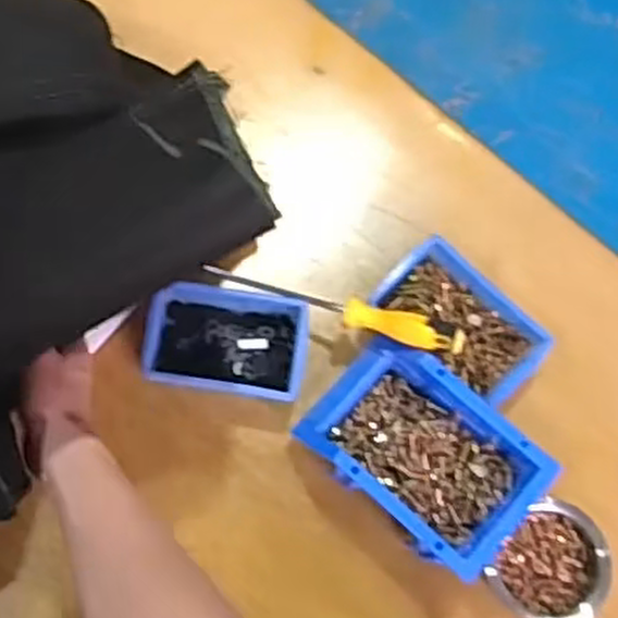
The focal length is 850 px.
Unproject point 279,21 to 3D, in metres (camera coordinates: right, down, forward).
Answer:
(-0.032, -0.303, 0.895)

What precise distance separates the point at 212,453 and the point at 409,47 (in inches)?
43.84

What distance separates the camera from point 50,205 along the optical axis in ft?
1.932

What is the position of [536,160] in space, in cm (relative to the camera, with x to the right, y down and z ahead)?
(41.0, -27.1, 160.4)

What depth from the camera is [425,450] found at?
0.763 meters

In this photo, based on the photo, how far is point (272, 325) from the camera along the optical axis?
799 mm

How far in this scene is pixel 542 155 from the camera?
1.610 m

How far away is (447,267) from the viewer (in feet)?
2.647

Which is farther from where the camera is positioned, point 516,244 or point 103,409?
point 516,244

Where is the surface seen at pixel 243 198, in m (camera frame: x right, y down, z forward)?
(-0.040, -0.066, 0.504)

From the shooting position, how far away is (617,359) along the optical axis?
2.766 ft

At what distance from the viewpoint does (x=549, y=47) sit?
1653 mm

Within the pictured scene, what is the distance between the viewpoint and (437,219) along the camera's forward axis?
2.888 ft

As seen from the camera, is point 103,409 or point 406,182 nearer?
point 103,409

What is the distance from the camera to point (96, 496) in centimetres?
53.7

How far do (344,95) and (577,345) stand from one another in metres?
0.341

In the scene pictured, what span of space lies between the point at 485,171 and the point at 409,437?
282mm

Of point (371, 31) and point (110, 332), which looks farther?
point (371, 31)

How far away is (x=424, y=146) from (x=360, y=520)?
37.5cm

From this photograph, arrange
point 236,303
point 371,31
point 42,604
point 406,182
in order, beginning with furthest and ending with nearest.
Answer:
point 371,31 > point 406,182 > point 236,303 > point 42,604

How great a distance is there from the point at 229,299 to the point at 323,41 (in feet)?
0.987

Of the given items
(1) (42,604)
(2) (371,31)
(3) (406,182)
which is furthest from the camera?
(2) (371,31)

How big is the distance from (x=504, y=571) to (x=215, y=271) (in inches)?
14.62
